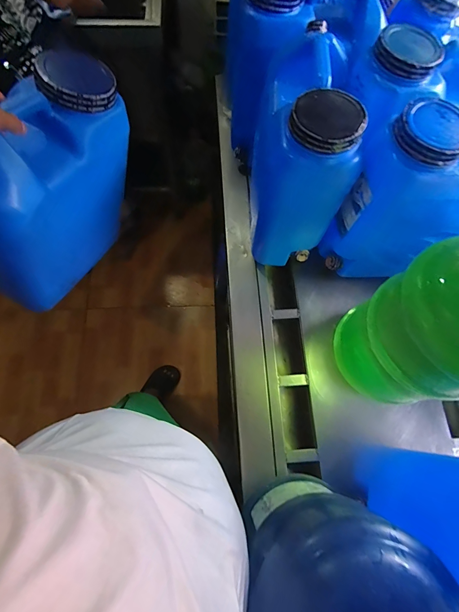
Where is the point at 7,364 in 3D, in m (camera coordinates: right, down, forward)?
(-1.004, 0.263, 1.409)

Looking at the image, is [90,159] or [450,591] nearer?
[450,591]

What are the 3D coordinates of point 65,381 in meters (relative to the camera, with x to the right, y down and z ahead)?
(-0.738, 0.340, 1.399)

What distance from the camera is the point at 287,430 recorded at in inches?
30.48

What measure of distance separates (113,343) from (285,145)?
1.186m

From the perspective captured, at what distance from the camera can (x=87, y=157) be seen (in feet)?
1.724

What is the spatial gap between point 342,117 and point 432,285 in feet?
0.971

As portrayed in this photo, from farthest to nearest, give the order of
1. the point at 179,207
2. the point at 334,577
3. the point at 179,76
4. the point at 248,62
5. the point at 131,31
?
the point at 179,207 > the point at 179,76 > the point at 131,31 > the point at 248,62 > the point at 334,577

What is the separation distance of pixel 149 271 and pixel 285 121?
1.142 meters

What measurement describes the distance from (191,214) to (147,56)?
75.5 cm

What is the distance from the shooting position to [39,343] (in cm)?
144.3

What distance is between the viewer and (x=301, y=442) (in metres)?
0.764

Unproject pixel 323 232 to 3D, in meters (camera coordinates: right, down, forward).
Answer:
(0.222, -0.175, 0.738)

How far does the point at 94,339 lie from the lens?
144.0cm

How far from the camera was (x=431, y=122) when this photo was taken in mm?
502

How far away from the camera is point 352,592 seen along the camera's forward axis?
1.115 ft

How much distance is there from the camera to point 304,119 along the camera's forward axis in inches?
18.99

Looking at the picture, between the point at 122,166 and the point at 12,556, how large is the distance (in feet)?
2.139

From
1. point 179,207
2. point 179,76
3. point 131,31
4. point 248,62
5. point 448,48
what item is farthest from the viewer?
point 179,207

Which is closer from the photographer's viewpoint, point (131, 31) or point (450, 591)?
point (450, 591)

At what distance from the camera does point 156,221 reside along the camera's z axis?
5.166 ft

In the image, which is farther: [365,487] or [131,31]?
[131,31]

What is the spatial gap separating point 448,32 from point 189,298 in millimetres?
1234
